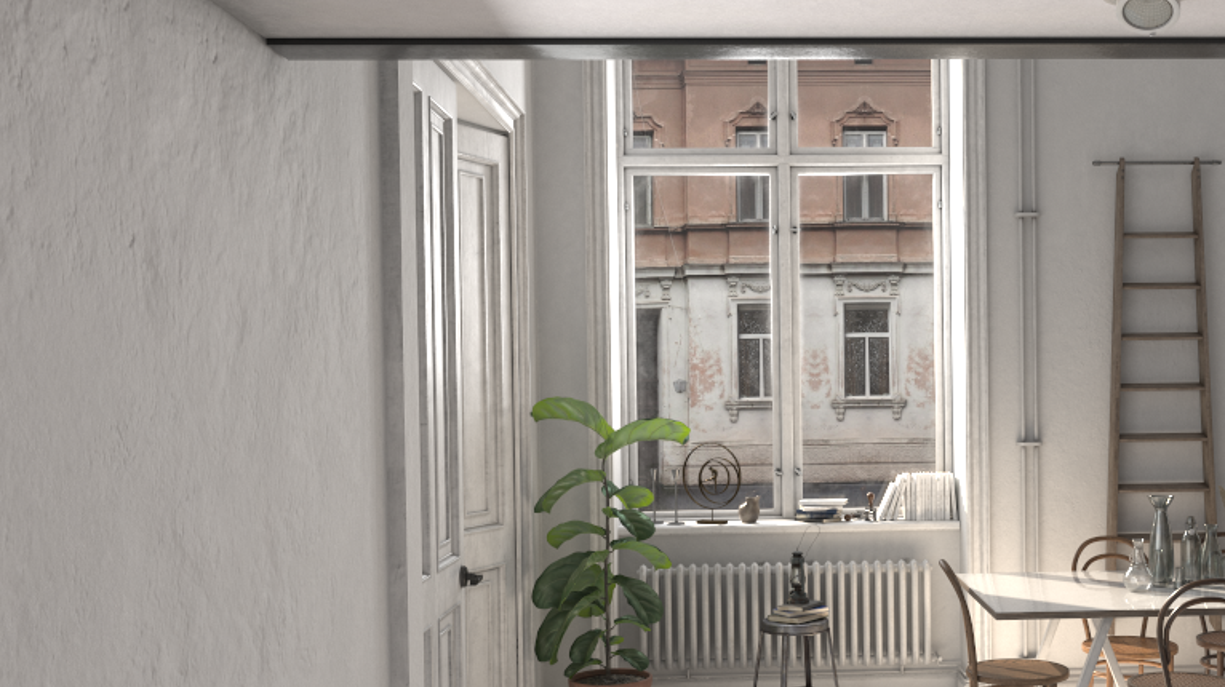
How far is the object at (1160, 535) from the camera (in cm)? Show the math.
Endpoints: (1161, 494), (1162, 586)
Physical span ≈ 40.8 cm
Span in the image = √((1162 - 1161)² + (586 - 494)²) = 92 px
Focal length ≈ 1420 px
Depth = focal length × physical span / span in the image = 1420 × 40.8 / 92 = 629.7 cm
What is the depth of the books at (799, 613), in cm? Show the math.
Endpoints: (770, 613), (828, 614)
Physical span ≈ 28.3 cm
Span in the image = √((828 - 770)² + (614 - 613)²) = 58 px
Depth = focal length × physical span / span in the image = 1420 × 28.3 / 58 = 692.9 cm
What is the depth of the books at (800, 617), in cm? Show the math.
Endpoints: (765, 619), (829, 613)
Physical span ≈ 31.7 cm
Span in the image = √((829 - 765)² + (619 - 613)²) = 64 px
Depth = focal length × physical span / span in the image = 1420 × 31.7 / 64 = 703.3 cm
